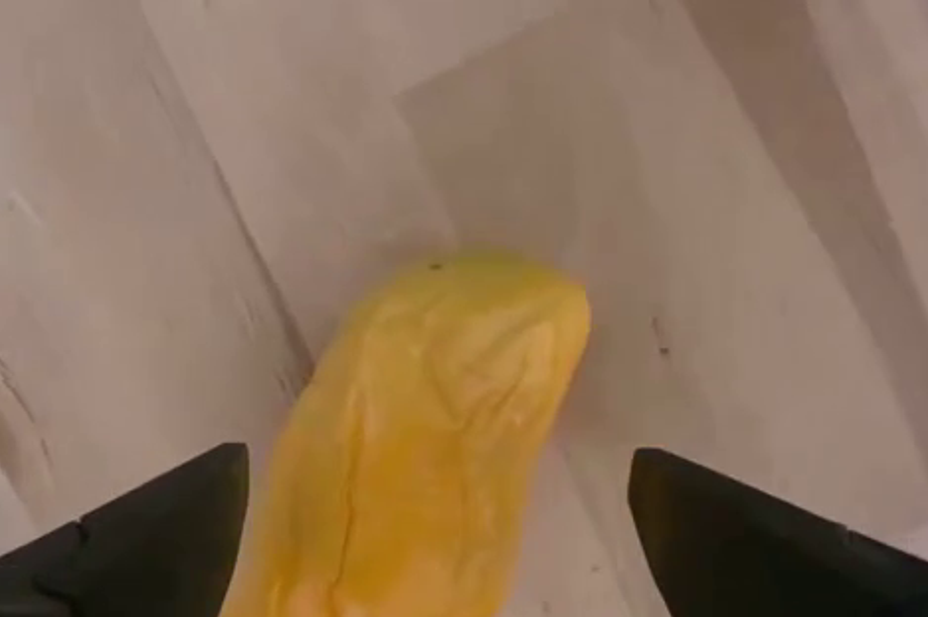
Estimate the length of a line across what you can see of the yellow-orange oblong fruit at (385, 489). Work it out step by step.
Actual size ≈ 5.4 cm
Edges: (273, 454), (520, 532)
Size in pixels = √((520 - 273)² + (532 - 454)²) = 259 px
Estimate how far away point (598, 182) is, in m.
0.155
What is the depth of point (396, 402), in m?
0.121
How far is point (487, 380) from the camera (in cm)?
12.5
